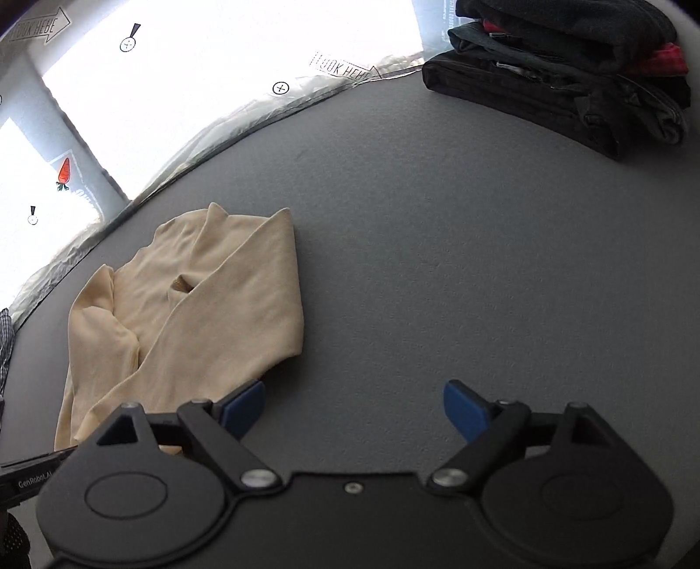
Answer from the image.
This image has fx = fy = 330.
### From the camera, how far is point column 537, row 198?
approx. 237 millimeters

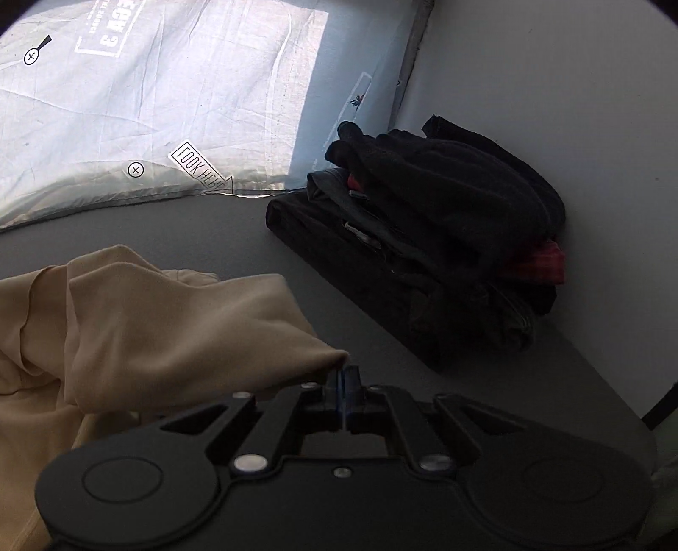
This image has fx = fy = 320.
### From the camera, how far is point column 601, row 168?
approx. 302 millimeters

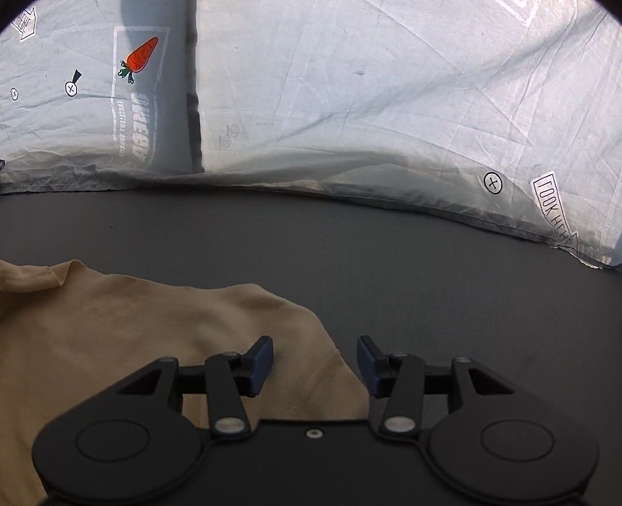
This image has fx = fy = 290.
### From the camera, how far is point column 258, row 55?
approx. 213 millimeters

